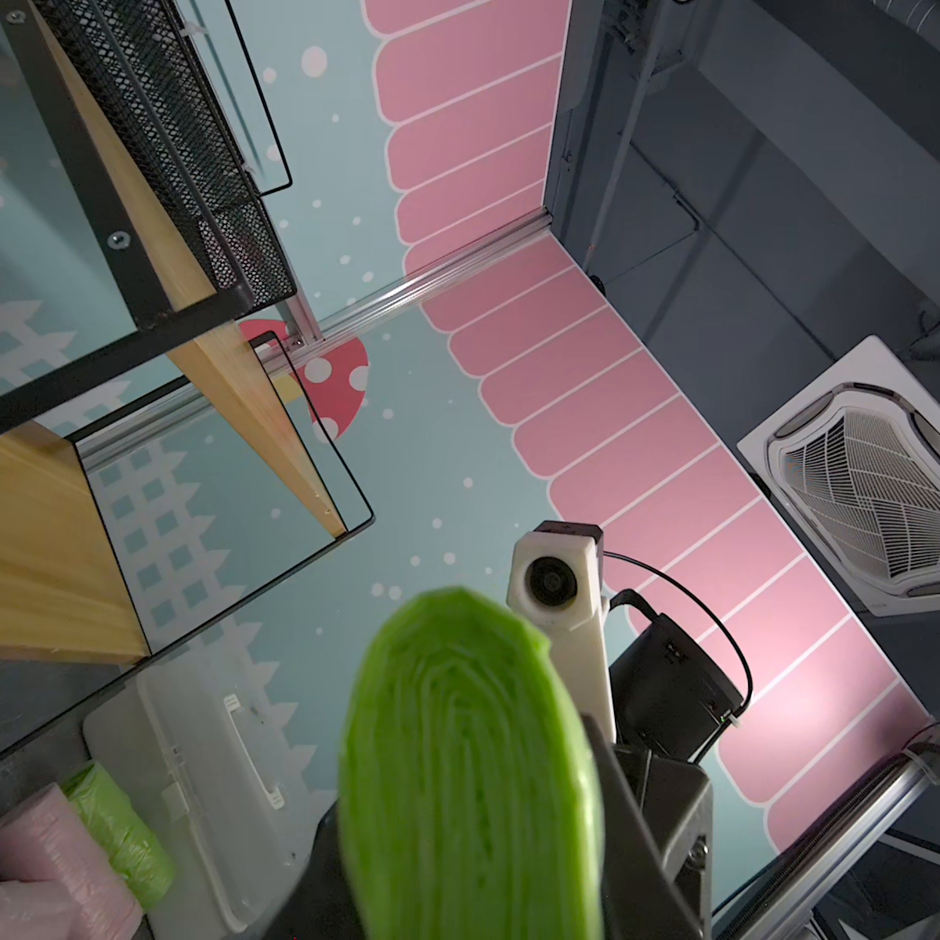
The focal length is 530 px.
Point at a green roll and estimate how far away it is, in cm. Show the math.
Location: (140, 859)
Edges: (77, 772), (164, 894)
Size in the image = sqrt((164 - 77)**2 + (894 - 772)**2) = 150 px
Actual size ~ 13.7 cm
Depth = focal length * actual size / size in the image = 530 * 13.7 / 150 = 48.4 cm
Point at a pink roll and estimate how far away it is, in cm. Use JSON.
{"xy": [36, 844], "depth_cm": 39.8}
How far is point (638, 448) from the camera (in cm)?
90.1
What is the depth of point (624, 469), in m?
0.886
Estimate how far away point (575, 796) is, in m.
0.061
